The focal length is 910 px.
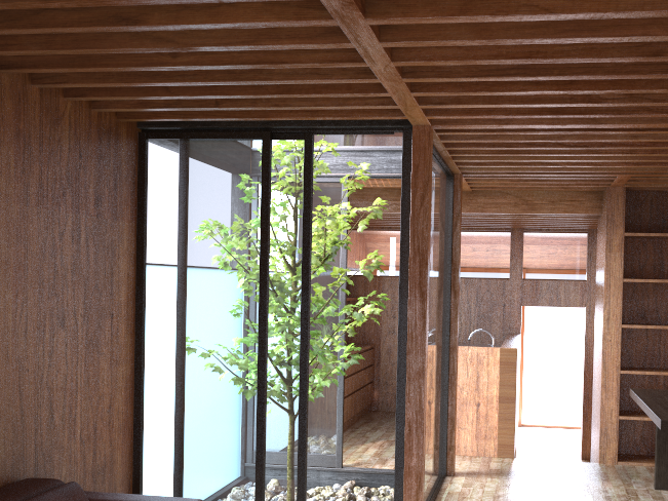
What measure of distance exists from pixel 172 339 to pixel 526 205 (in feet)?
13.1

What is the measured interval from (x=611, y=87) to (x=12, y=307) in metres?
2.73

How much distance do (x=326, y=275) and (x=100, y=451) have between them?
2.75 m

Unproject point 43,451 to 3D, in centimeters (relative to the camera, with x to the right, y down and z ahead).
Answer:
(-134, 93, 423)

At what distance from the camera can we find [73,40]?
3493 mm

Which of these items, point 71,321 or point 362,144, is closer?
point 71,321

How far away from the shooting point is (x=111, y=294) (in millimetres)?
4900

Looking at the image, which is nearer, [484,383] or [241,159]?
[241,159]

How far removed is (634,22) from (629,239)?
5005 millimetres

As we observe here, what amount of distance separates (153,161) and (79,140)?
2.26 ft

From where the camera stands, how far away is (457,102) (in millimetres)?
4297

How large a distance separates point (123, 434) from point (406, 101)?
7.92ft

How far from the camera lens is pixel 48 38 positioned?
351 cm

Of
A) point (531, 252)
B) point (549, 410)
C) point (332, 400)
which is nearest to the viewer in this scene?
point (332, 400)

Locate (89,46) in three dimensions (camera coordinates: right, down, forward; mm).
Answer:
(-905, -753, 3478)

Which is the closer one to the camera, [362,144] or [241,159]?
[241,159]

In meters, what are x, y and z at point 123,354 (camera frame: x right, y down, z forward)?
(-1.16, 0.58, 5.04)

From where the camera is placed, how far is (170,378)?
5146 mm

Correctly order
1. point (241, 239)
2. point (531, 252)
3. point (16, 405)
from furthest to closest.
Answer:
point (531, 252)
point (241, 239)
point (16, 405)

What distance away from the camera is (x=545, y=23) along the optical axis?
3121 millimetres

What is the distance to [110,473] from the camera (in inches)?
192

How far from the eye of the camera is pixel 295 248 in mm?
5069

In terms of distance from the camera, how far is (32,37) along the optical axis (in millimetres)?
3530
